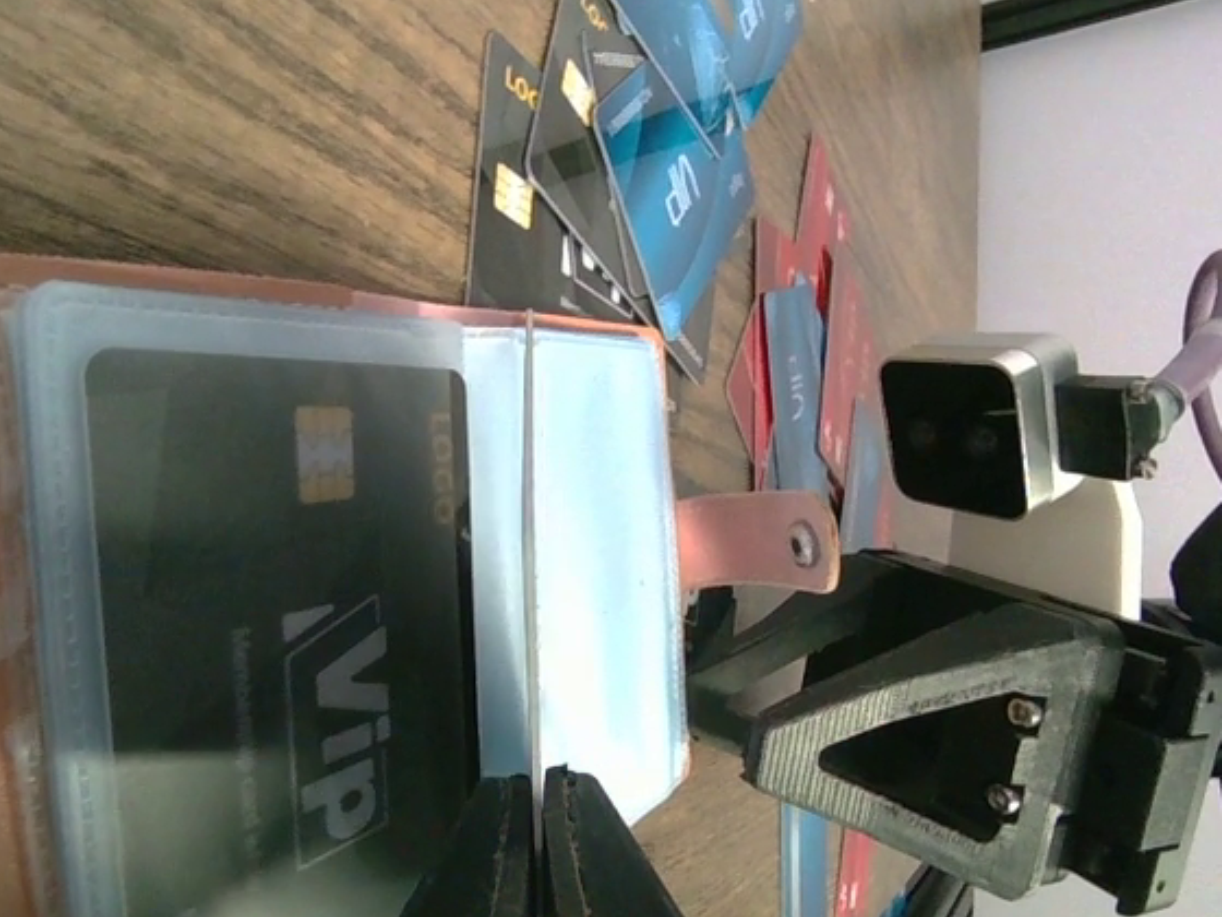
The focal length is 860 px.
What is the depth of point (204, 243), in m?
0.10
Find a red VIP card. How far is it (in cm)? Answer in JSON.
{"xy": [821, 228], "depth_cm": 31.5}
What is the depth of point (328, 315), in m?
0.10
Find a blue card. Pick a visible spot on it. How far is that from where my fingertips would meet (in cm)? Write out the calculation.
Where the fingertips would meet: at (538, 825), depth ≈ 9.5 cm
Blue card: at (686, 199), depth ≈ 20.8 cm
Ahead = object depth - fingertip depth = 20.8 - 9.5 = 11.3 cm
Right of the fingertips ≈ 3.7 cm
Down from the fingertips ≈ -11.1 cm
Straight-line distance = √(ahead² + right² + down²) = √(11.3² + 3.7² + (-11.1)²) = 16.3 cm
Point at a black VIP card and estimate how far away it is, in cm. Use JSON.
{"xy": [278, 501], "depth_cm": 9.4}
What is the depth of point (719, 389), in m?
0.23
